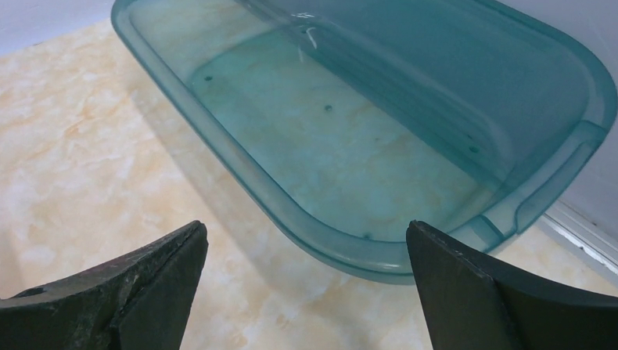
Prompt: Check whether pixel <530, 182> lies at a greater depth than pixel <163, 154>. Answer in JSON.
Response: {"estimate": false}

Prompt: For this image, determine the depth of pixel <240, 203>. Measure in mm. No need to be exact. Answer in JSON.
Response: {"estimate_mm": 265}

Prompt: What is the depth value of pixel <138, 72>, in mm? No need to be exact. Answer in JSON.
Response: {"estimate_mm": 371}

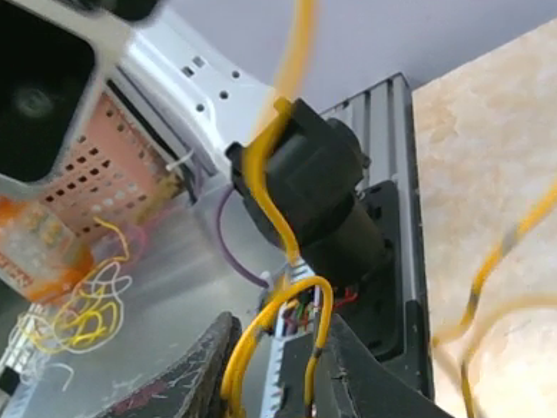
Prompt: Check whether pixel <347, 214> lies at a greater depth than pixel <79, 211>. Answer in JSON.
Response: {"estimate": false}

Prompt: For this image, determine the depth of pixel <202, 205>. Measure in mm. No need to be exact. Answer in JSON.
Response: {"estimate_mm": 783}

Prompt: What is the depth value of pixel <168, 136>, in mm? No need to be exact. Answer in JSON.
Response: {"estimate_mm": 825}

